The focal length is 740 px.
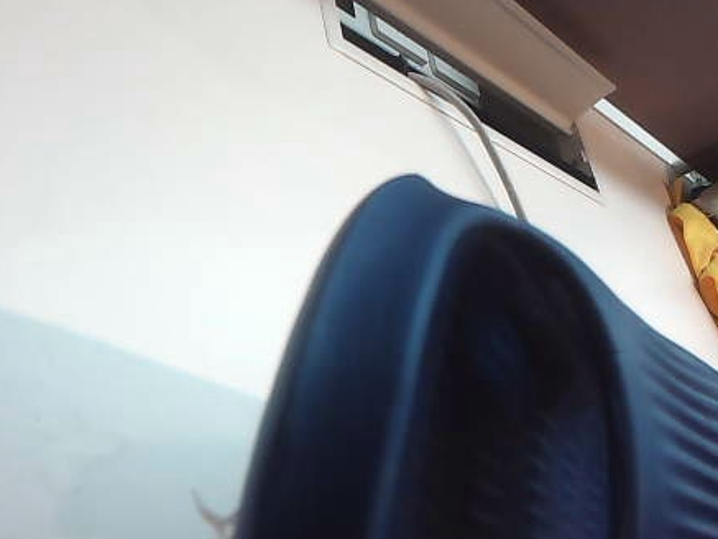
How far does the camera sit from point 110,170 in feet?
1.02

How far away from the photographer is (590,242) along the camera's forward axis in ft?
2.23

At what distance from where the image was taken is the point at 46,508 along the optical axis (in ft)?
0.78

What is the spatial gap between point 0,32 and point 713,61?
27.55 inches

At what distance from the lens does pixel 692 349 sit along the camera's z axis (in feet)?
2.51

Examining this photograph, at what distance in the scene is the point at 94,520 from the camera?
0.25 m

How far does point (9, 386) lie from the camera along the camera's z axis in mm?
246

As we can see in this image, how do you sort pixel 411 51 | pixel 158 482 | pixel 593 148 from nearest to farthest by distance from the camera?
pixel 158 482 < pixel 411 51 < pixel 593 148

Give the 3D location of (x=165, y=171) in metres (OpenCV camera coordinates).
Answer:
(-0.086, -0.044, 0.333)

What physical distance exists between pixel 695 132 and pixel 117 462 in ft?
2.73

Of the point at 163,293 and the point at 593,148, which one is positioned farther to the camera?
the point at 593,148

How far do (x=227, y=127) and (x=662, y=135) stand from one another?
26.83 inches

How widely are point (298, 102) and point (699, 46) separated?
50.1cm

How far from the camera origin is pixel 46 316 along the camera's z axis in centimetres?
26.5

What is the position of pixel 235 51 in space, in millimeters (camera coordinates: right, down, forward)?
(-67, -119, 408)

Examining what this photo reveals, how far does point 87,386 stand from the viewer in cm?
26.6

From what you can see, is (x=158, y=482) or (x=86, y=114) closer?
(x=158, y=482)

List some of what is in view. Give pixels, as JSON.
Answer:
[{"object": "white cable box", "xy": [459, 32]}]
